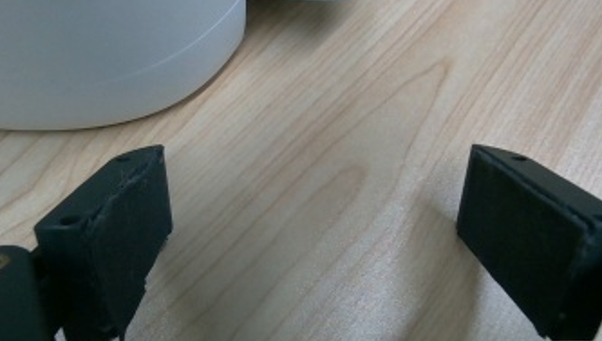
Please determine how far apart the point at column 494, row 87 and the point at column 523, row 251 are. Report lengths in mm. Number only.
=> 71
distance from camera to the point at column 523, row 251? Report lengths in mm. Number only.
=> 71
The point at column 140, row 190 is how far from the camera? Report lengths in mm. Number only.
=> 79
Find the distance between the point at column 503, row 248 and the camera. Report lengths in mm. Number only.
=> 77
From the point at column 449, row 231, how far is the point at column 503, row 248? Report lengths in mm. Number only.
=> 26
